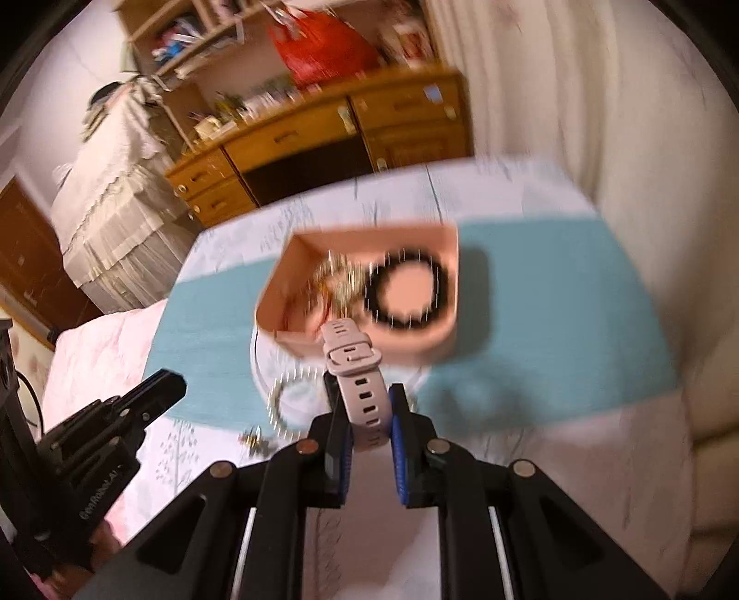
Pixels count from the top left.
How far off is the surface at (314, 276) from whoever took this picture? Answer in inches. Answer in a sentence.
The photo places the surface at (314, 276) at a depth of 12.1 in.
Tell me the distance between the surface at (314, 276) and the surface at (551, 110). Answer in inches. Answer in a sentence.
The 3D distance between the surface at (314, 276) and the surface at (551, 110) comes to 19.1 in.
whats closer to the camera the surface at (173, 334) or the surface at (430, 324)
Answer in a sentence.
The nearer to the camera, of the surface at (173, 334) and the surface at (430, 324), is the surface at (430, 324).
